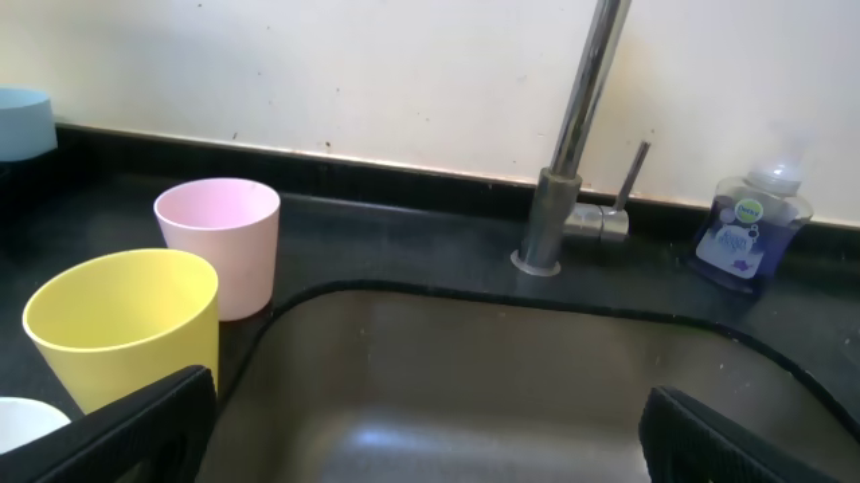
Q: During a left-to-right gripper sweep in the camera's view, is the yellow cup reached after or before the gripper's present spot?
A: Before
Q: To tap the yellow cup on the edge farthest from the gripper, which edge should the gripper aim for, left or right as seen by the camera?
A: Left
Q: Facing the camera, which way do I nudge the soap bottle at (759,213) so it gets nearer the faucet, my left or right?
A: Right
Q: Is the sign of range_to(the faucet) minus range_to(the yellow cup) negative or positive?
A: Positive
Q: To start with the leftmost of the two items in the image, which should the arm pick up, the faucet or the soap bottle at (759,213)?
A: The faucet
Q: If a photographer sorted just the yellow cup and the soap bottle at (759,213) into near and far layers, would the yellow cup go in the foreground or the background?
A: The foreground
